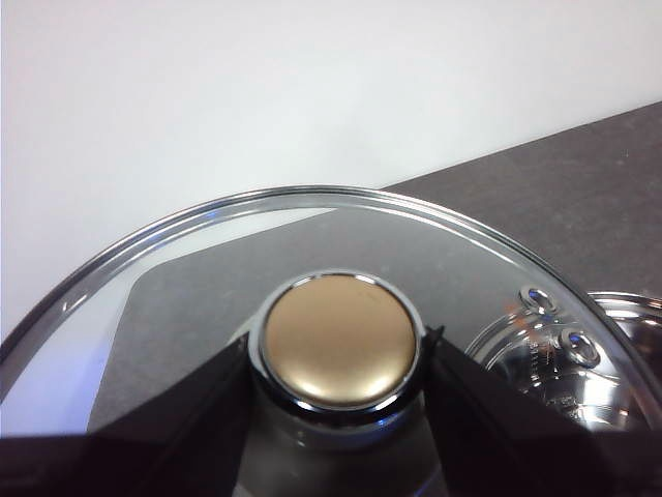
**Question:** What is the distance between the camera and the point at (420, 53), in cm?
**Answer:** 69.7

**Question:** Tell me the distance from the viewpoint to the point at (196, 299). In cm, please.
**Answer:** 71.1

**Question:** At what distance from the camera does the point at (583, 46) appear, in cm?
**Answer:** 73.5

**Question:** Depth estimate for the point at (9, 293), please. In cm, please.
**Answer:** 81.3

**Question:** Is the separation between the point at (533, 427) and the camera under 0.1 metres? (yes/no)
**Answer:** Yes.

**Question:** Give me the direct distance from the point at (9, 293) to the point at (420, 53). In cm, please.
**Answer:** 78.8

